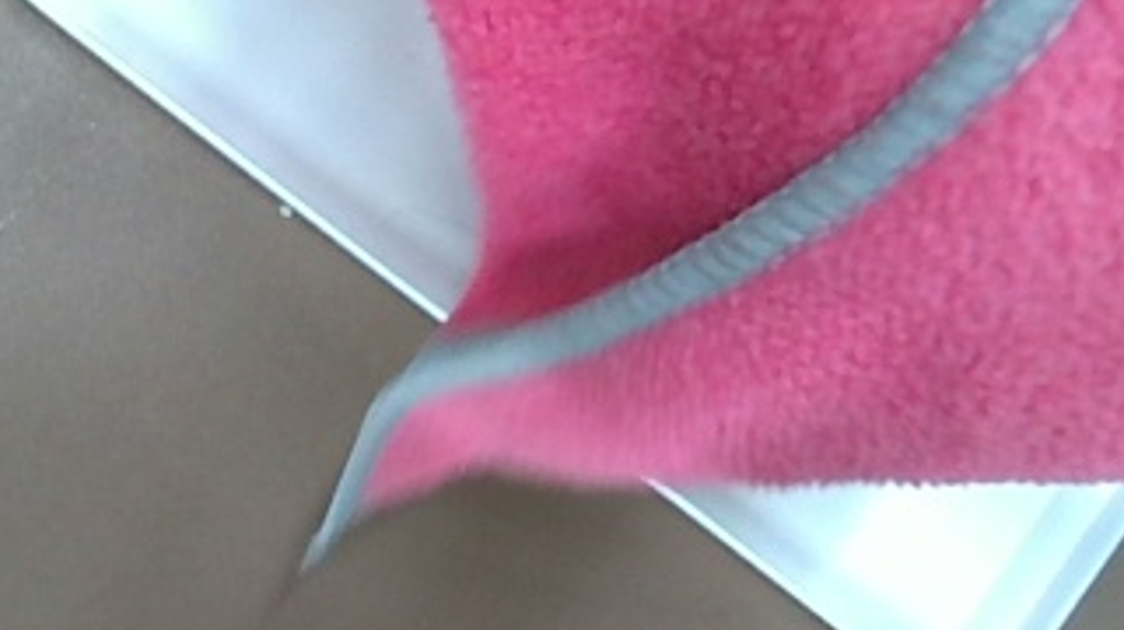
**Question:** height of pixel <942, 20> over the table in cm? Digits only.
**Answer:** 13.3

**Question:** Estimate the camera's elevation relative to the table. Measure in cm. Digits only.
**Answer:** 24.2

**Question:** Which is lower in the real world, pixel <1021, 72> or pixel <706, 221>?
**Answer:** pixel <706, 221>

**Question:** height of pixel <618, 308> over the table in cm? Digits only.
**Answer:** 10.0

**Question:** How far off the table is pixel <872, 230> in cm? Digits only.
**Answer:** 12.0

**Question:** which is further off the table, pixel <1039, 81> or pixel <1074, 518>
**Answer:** pixel <1039, 81>

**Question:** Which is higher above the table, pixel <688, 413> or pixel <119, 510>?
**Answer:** pixel <688, 413>

